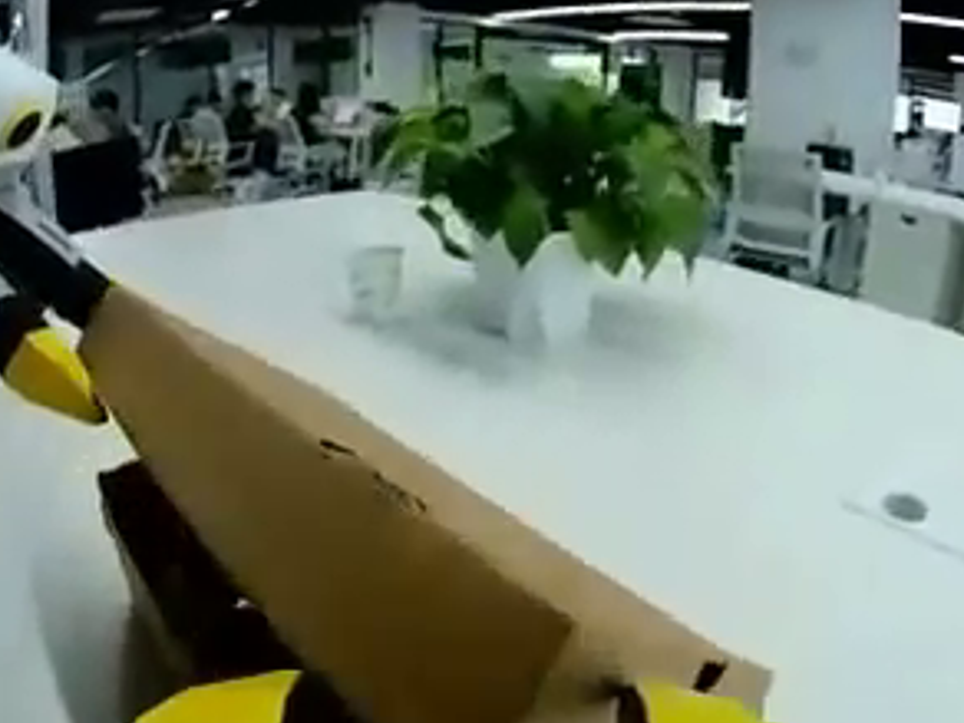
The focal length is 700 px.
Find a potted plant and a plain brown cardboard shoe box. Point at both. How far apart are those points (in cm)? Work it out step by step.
Potted plant: pixel (552, 183), depth ≈ 66.9 cm
Plain brown cardboard shoe box: pixel (282, 533), depth ≈ 14.1 cm
Difference in the image plane ≈ 24.6 cm
Depth difference = 66.9 - 14.1 = 52.8 cm
Total distance = sqrt(difference in the image plane^2 + depth difference^2) = sqrt(24.6^2 + 52.8^2) = 58.2 cm
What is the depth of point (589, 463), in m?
0.529
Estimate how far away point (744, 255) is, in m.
3.187
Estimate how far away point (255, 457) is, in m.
0.160
